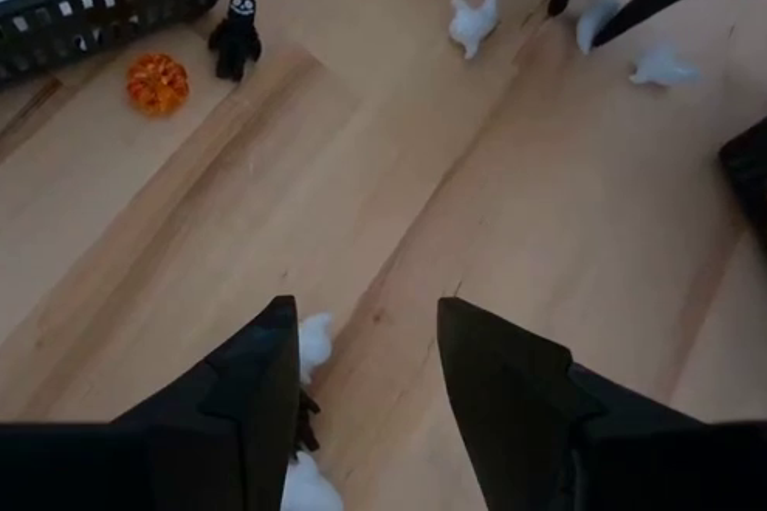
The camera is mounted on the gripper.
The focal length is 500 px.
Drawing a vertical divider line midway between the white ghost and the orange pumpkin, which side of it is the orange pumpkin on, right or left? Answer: left
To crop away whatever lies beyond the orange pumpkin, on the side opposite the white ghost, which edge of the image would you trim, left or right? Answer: left
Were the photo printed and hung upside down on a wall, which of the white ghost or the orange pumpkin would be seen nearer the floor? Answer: the orange pumpkin
